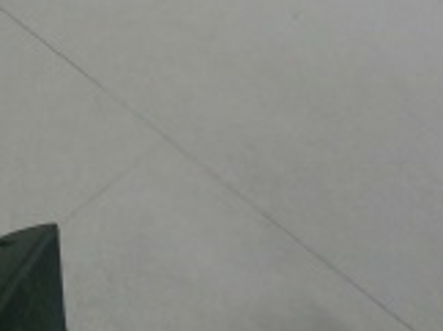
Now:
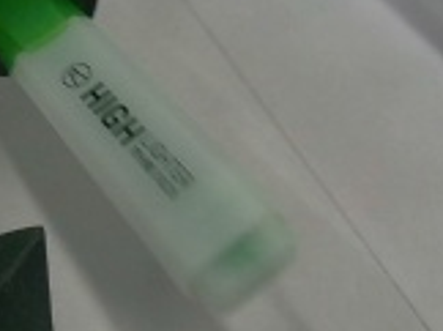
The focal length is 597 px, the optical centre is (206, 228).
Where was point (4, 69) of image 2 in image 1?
moved
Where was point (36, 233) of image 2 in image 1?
on the gripper
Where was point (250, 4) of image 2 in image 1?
out of view
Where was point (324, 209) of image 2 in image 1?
out of view
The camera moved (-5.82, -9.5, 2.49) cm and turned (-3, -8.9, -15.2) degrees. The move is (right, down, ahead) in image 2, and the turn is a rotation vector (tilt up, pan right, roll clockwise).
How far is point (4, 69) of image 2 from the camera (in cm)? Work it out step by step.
In image 1: it moved, so can't triangulate
Depth by eye ≈ 14.6 cm
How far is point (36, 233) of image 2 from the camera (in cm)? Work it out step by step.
In image 1: it moves with the camera, so can't triangulate
Depth by eye ≈ 9.3 cm
